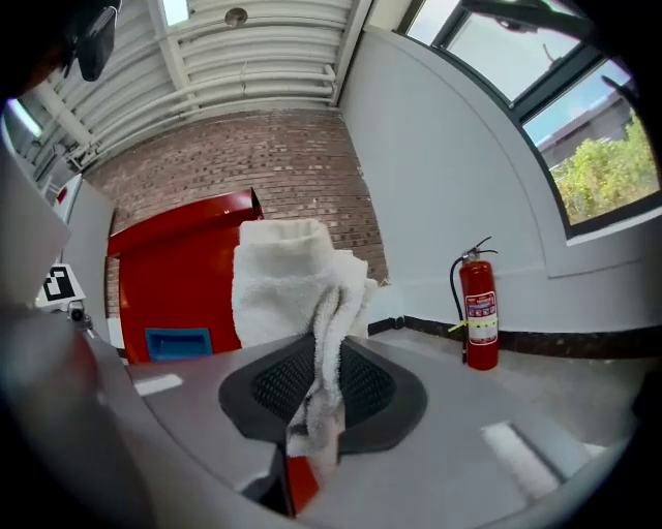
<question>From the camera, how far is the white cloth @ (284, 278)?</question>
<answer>101 mm.</answer>
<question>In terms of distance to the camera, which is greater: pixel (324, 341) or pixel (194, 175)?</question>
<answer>Pixel (194, 175).</answer>
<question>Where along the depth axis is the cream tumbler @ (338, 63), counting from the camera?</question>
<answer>Not in this picture.</answer>
